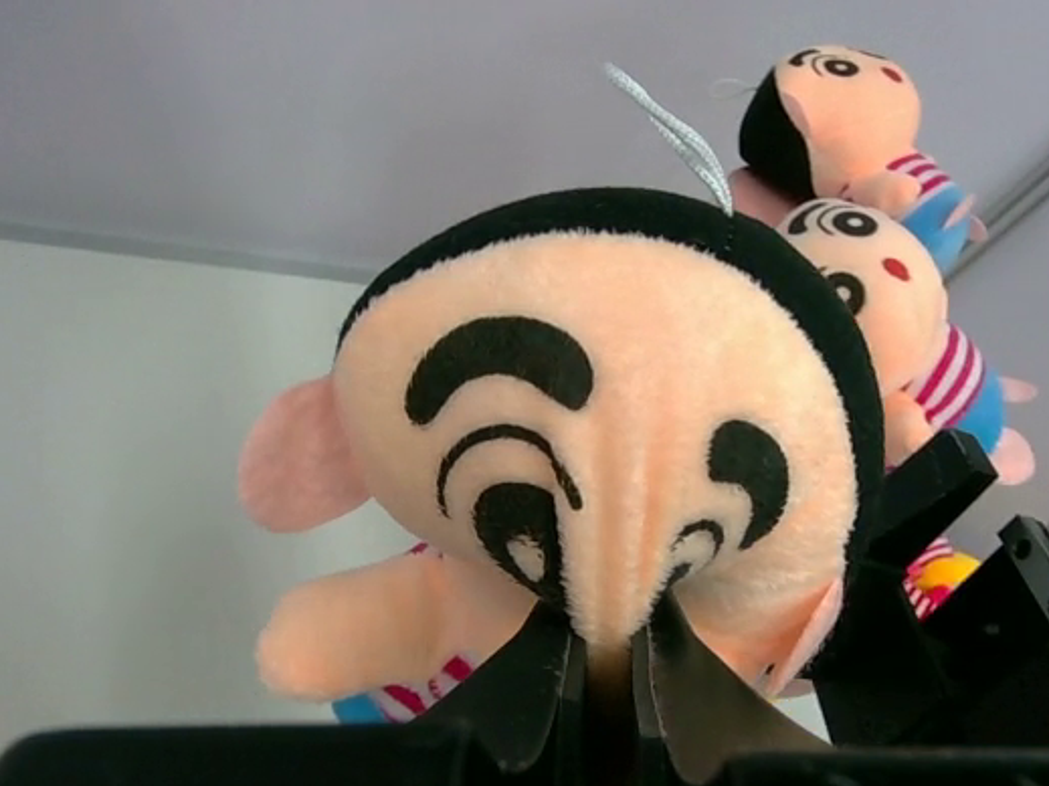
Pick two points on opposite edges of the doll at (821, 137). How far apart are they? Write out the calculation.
True span ≈ 13.2 cm
Edge pixels: (744, 114), (949, 176)
Apparent span = √((949 - 744)² + (176 - 114)²) = 214 px
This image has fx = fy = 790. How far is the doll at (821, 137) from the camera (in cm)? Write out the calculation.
Depth = focal length × true span / apparent span = 790 × 13.2 / 214 = 48.7 cm
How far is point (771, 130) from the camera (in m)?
0.482
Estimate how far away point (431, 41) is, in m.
0.609
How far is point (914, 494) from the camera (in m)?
0.226
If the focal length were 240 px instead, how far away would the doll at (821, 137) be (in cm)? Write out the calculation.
Depth = focal length × true span / apparent span = 240 × 13.2 / 214 = 14.8 cm
